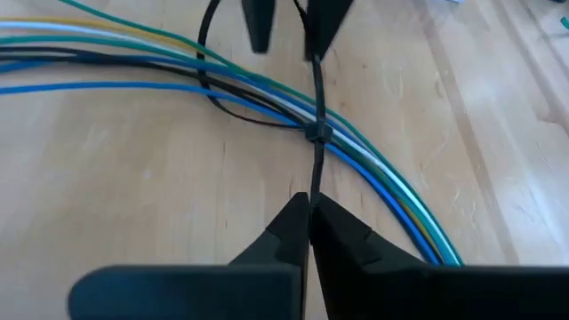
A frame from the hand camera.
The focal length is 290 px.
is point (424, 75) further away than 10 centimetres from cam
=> Yes
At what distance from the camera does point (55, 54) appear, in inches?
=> 5.1 inches
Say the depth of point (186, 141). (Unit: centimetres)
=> 12.9 centimetres
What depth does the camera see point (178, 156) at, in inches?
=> 4.9 inches
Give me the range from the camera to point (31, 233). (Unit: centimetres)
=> 9.7 centimetres
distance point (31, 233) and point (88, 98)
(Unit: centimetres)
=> 5.9 centimetres
